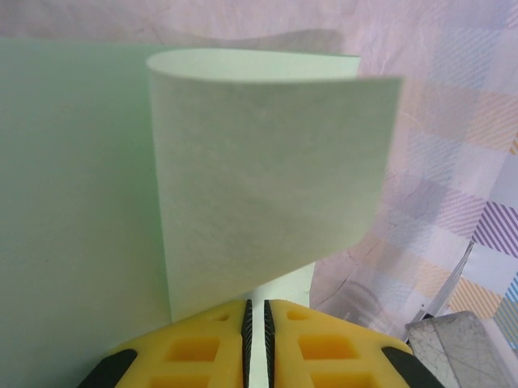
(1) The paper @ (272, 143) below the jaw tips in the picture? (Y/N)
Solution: N.
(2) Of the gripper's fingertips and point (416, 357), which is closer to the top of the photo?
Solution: The gripper's fingertips.
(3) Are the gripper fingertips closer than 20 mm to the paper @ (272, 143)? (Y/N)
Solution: N.
